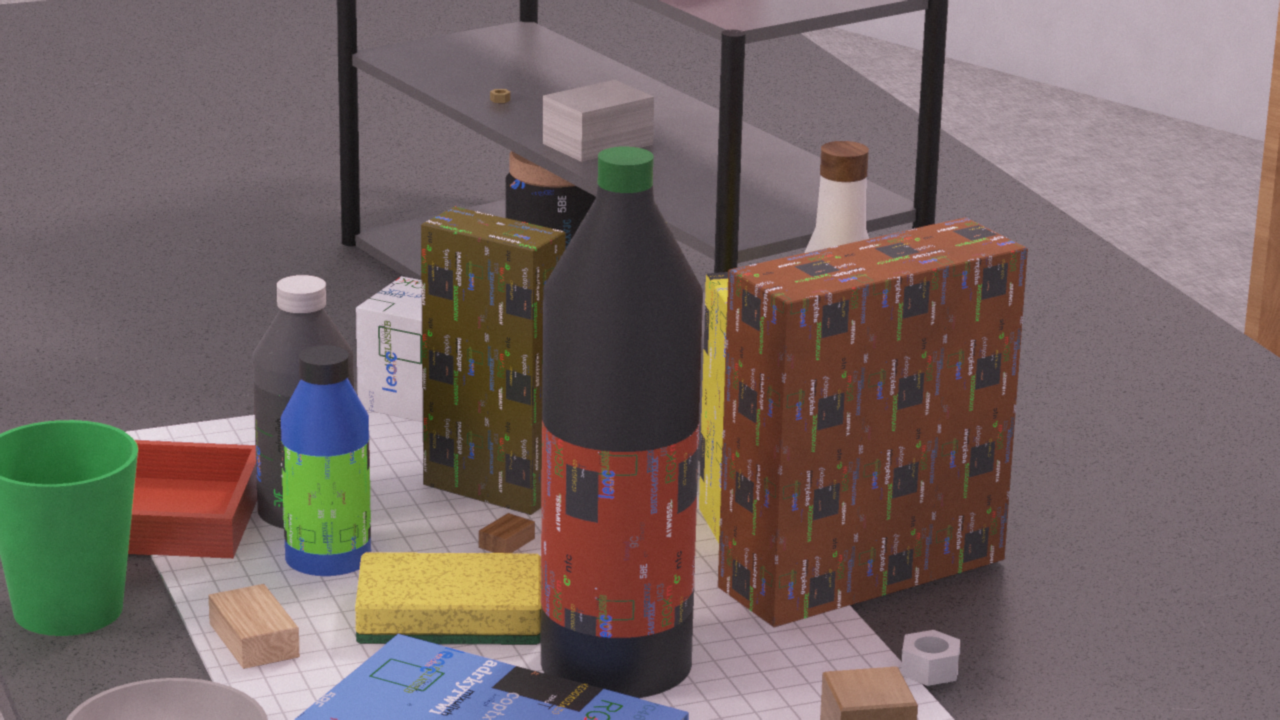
- the block at column 507, row 534/the spot at pixel column 381, row 60 farther from lens: spot at pixel column 381, row 60
- closest to lens, the spot at pixel column 418, row 95 or the cup at column 66, row 523: cup at column 66, row 523
- the sponge at column 449, row 598 camera distance (feet): 5.9
- closest to lens, the spot at pixel column 1142, row 240 or the spot at pixel column 673, row 401: spot at pixel column 673, row 401
- the spot at pixel column 859, row 516 observed depth (feet): 6.0
- depth reading for the spot at pixel column 59, row 513 (feet): 5.8
